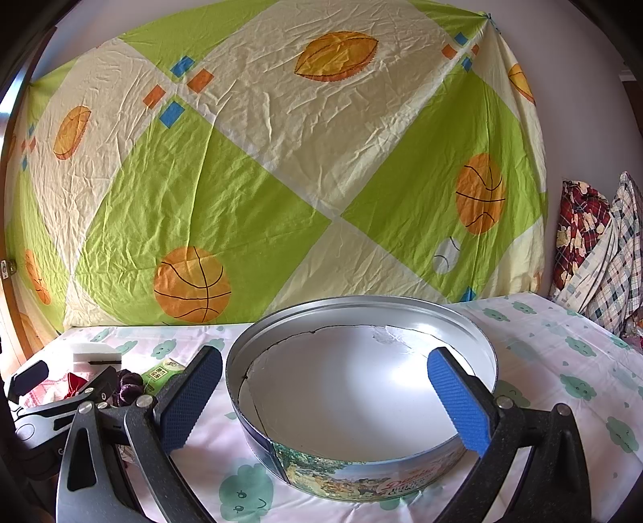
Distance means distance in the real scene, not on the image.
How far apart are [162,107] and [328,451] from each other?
51.8 cm

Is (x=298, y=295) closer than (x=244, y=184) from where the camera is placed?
No

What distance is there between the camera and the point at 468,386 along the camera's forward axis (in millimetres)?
76

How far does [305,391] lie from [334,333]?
121mm

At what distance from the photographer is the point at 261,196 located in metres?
0.339

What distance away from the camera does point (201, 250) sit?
13.83 inches

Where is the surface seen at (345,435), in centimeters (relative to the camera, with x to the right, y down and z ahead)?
(1.9, 14.4, 19.1)

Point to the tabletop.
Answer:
(563, 362)

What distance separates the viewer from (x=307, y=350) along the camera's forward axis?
323mm

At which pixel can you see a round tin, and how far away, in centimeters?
(362, 479), 10.9 centimeters

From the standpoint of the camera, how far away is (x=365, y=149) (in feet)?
1.122

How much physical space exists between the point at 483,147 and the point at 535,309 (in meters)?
0.345

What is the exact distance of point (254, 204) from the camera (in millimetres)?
342

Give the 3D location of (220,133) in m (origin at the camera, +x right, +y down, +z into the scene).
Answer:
(-0.157, -0.216, 0.302)

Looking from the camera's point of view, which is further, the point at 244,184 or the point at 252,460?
the point at 244,184

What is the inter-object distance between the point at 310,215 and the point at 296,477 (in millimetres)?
331

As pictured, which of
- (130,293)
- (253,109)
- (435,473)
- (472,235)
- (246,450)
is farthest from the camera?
(472,235)

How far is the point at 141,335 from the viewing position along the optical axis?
0.378m

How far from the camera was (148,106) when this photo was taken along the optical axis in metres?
0.263
